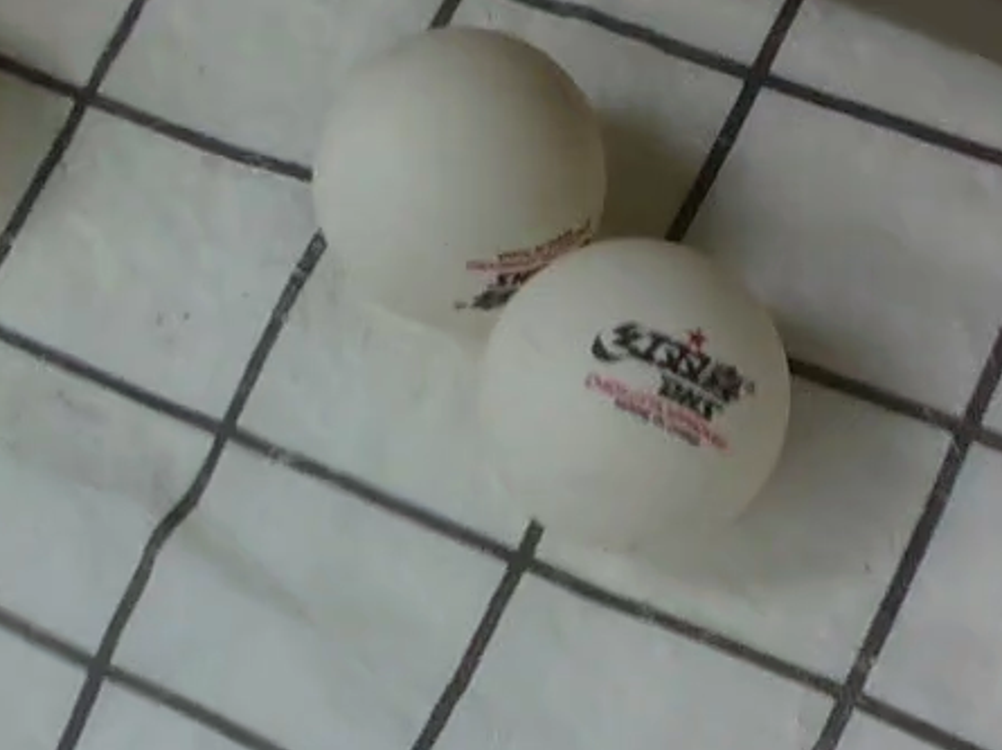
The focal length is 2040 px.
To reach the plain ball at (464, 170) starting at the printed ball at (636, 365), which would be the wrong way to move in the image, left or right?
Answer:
right
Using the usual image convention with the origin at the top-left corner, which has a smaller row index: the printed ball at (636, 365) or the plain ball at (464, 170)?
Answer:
the plain ball
